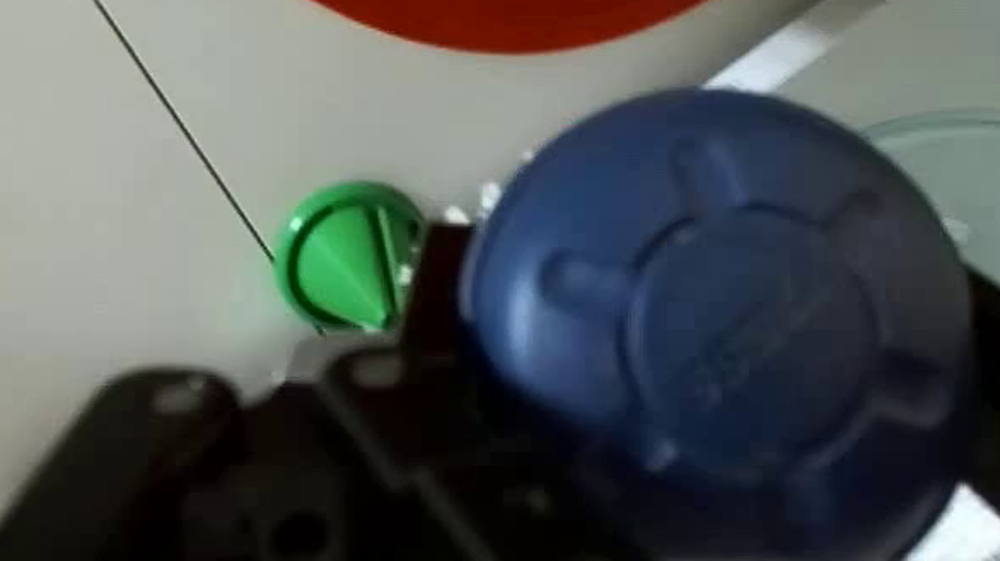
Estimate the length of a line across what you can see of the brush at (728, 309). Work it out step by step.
Actual span ≈ 5.6 cm
Endpoints: (573, 124), (920, 537)
Apparent span = √((920 − 573)² + (537 − 124)²) = 539 px
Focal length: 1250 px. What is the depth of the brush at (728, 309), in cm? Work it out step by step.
Distance = focal length × actual span ÷ apparent span = 1250 × 5.6 ÷ 539 = 13.0 cm
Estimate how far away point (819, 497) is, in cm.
12.6
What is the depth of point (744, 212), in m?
0.131
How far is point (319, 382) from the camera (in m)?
0.122
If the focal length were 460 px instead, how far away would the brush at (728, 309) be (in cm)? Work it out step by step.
Distance = focal length × actual span ÷ apparent span = 460 × 5.6 ÷ 539 = 4.8 cm
